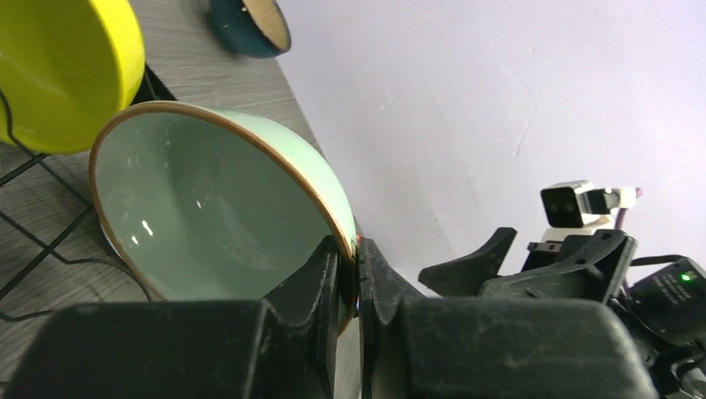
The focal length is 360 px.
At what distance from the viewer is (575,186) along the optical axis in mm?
333

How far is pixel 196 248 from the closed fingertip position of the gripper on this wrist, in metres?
0.084

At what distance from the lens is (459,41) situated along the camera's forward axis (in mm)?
585

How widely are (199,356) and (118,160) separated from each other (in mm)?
144

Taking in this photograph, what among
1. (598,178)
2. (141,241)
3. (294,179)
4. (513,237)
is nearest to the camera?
(294,179)

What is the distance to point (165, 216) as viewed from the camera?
173 millimetres

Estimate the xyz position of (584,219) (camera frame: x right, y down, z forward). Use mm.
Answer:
(216, 16, 332)

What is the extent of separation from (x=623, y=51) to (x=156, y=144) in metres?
0.665

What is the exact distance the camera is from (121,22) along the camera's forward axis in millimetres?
164

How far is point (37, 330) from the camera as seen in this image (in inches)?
1.27

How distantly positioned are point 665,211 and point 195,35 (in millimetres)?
760

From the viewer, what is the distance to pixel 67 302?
20.1cm

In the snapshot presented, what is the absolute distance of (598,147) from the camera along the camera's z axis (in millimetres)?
594

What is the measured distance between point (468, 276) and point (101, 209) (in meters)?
0.317

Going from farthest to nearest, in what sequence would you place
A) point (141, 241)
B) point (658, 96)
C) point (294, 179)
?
point (658, 96), point (141, 241), point (294, 179)

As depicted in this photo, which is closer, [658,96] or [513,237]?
[513,237]

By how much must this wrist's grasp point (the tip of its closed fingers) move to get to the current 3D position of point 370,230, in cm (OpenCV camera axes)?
(3.7, 4.0, 57.1)

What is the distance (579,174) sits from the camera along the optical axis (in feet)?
2.024

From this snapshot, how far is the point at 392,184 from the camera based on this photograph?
684mm

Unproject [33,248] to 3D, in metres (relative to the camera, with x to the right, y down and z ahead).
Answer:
(-0.176, 0.026, 0.196)

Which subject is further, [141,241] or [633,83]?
[633,83]

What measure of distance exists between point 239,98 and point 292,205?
342 millimetres

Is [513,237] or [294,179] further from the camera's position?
[513,237]

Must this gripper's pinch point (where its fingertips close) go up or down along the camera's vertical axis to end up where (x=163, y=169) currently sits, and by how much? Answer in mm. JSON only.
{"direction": "up", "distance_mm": 32}

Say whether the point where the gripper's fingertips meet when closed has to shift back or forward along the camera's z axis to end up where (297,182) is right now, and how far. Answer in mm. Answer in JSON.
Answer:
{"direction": "back", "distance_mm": 32}

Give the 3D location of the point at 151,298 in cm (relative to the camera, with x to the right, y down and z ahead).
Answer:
(-13.8, 6.6, 24.4)

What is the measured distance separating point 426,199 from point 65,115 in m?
0.576
